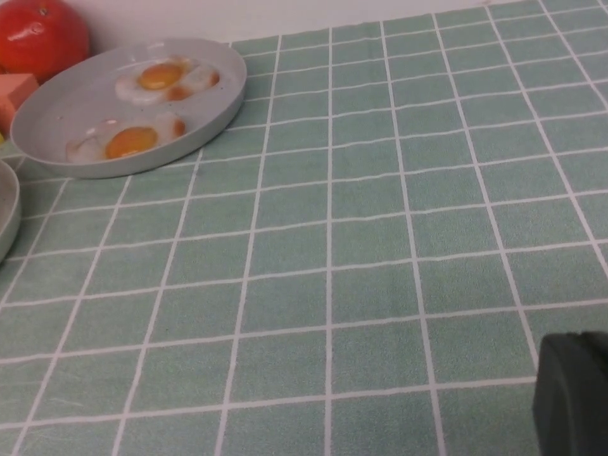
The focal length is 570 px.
Does the camera see pixel [162, 292] from a shorter distance than pixel [320, 61]? Yes
Pixel [451, 206] is how far from pixel [320, 61] in centimeters? Leave out the unit. 22.8
Compute the depth of pixel [451, 206] in camera coordinates. Measure in centimeters. Leave out the unit. 34.1
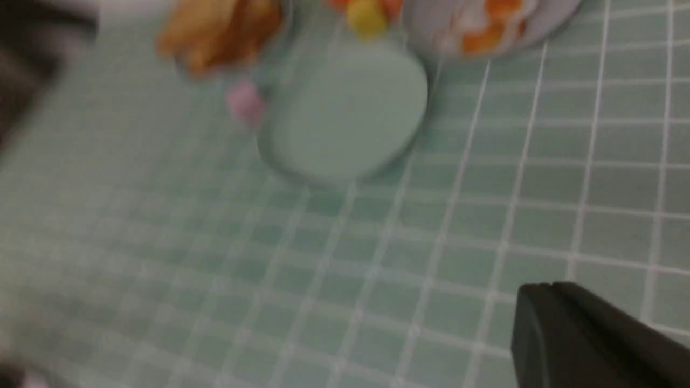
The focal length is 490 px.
Does the camera see pixel [553, 339] from a shorter distance than pixel [212, 212]? Yes
Pixel [405, 364] is how far from pixel [35, 132] in centimeters? Leave out the unit. 74.1
Compute the depth of pixel [573, 224] in camera coordinates. Measure in centimeters. Leave out the unit. 36.0
